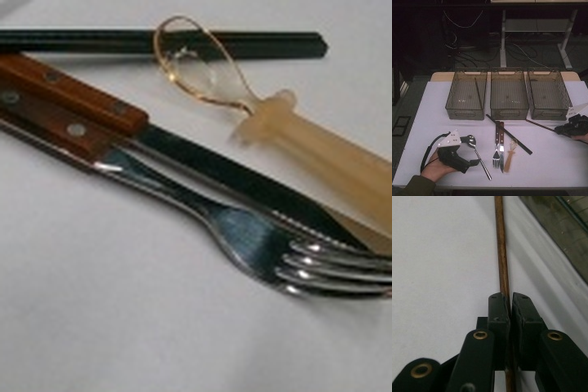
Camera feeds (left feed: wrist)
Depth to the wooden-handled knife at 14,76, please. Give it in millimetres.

201mm

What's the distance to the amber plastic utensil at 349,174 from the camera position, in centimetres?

20.2cm

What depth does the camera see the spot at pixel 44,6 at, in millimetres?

258mm

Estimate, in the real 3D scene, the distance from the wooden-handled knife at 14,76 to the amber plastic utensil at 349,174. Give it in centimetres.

11.8cm

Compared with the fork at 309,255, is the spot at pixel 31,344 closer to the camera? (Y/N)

Y

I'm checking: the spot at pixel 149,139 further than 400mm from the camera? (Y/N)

N

